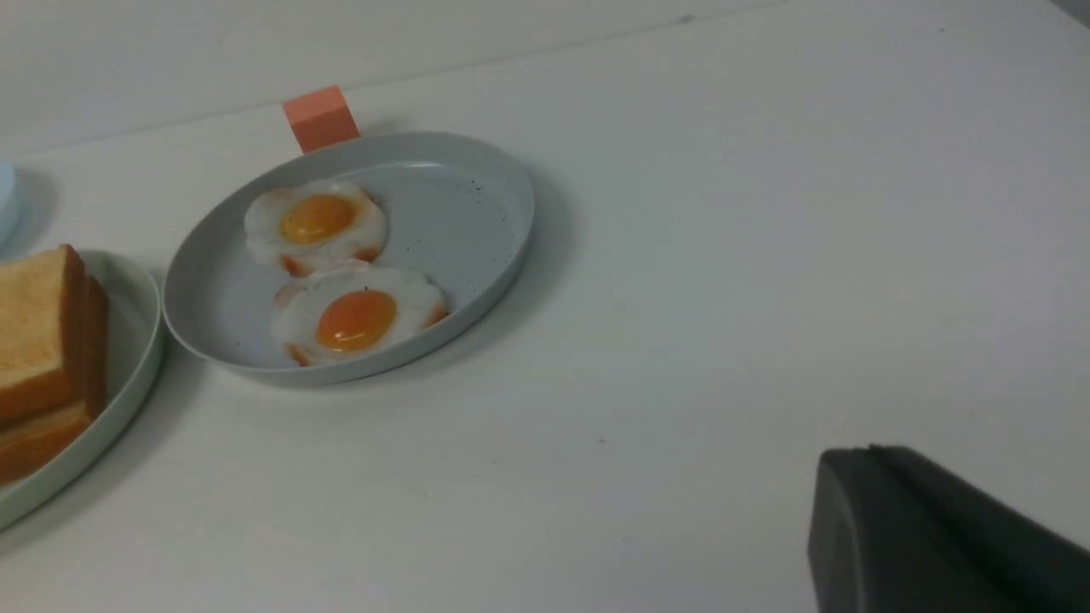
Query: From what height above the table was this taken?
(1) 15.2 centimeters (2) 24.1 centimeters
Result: (2) 24.1 centimeters
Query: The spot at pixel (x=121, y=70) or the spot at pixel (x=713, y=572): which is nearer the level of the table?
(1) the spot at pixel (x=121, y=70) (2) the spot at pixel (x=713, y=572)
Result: (2) the spot at pixel (x=713, y=572)
